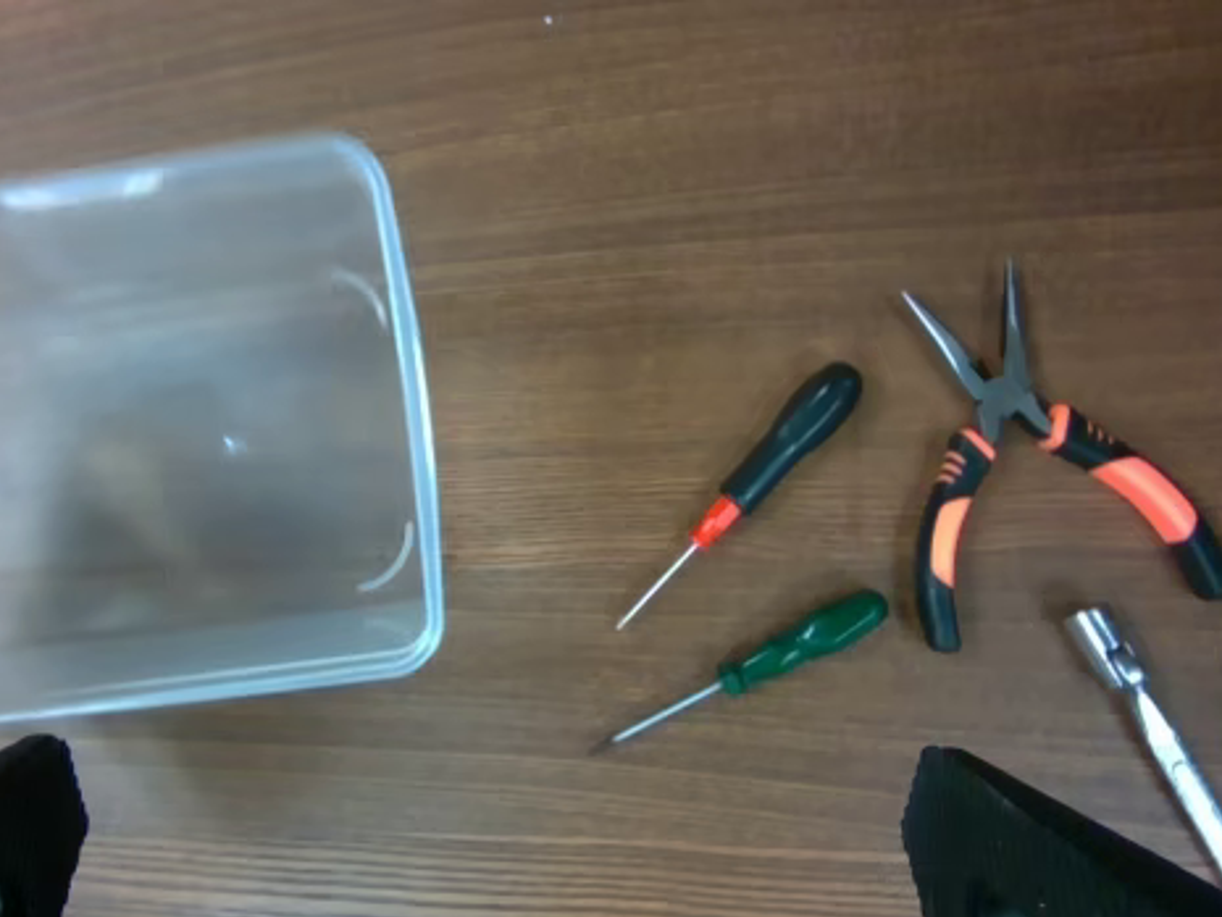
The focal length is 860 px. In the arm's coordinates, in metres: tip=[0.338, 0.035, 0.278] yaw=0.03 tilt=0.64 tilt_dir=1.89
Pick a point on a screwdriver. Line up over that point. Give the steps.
Screwdriver: pixel (852, 616)
Where the gripper would land: (629, 667)
Offset right in the image ≈ 0.091 m
Offset up in the image ≈ 0.021 m
Image right, in the arm's axes = (cos(yaw), sin(yaw)) = (cos(0.03), sin(0.03)) = (1.000, 0.030)
Image up, in the arm's axes = (-sin(yaw), cos(yaw)) = (-0.030, 1.000)
Move = offset right × image right + offset up × image up = 0.091 × (1.000, 0.030) + 0.021 × (-0.030, 1.000) = (0.090, 0.024) m
Goal = tip + move = (0.338, 0.035) + (0.090, 0.024) = (0.428, 0.059) m
Distance to move = √(0.090² + 0.024²) = 0.093 m
Already lined up (within 0.02 m)? 0.093 ≥ 0.02, so no
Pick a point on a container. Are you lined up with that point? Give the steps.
Container: pixel (45, 405)
Where the gripper would land: (629, 667)
Offset right in the image ≈ -0.303 m
Offset up in the image ≈ 0.130 m
Image right, in the arm's axes = (cos(yaw), sin(yaw)) = (cos(0.03), sin(0.03)) = (1.000, 0.030)
Image up, in the arm's axes = (-sin(yaw), cos(yaw)) = (-0.030, 1.000)
Move = offset right × image right + offset up × image up = -0.303 × (1.000, 0.030) + 0.130 × (-0.030, 1.000) = (-0.307, 0.121) m
Goal = tip + move = (0.338, 0.035) + (-0.307, 0.121) = (0.031, 0.156) m
Distance to move = √((-0.307)² + 0.121²) = 0.330 m
Lined up (within 0.02 m)? 0.330 ≥ 0.02, so no
